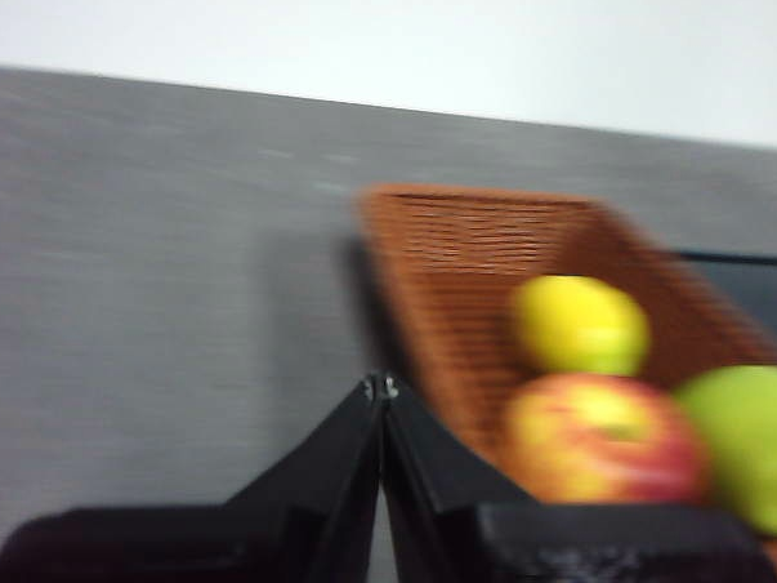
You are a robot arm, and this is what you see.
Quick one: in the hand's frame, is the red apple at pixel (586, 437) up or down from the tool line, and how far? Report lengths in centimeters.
down by 5.8 centimetres

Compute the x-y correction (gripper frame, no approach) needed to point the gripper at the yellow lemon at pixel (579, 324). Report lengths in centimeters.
right by 9.9 centimetres, then down by 5.7 centimetres

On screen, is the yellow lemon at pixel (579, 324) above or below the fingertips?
above

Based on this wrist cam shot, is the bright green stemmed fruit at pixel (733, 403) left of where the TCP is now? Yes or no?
no

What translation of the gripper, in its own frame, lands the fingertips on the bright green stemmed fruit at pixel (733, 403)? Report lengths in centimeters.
right by 14.5 centimetres, then down by 6.4 centimetres, then forward by 10.5 centimetres

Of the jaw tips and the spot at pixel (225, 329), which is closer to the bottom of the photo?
the jaw tips

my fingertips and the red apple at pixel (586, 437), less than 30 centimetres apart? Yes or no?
yes

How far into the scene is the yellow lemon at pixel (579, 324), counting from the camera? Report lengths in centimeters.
29.7 centimetres

